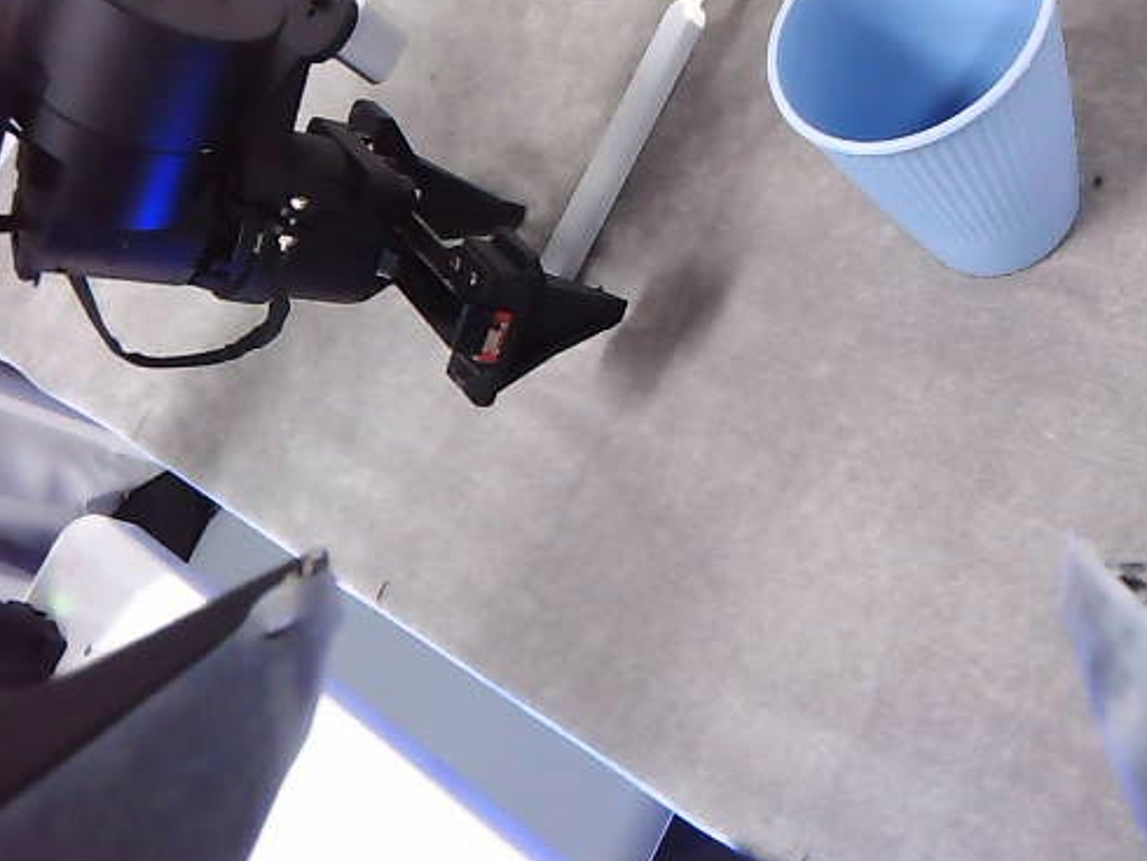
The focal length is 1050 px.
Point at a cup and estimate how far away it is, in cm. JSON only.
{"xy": [928, 78], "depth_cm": 36.4}
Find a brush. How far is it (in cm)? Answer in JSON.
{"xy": [635, 120], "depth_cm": 47.1}
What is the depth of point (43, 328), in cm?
65.4
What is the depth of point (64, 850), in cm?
7.8
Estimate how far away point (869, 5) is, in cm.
33.1
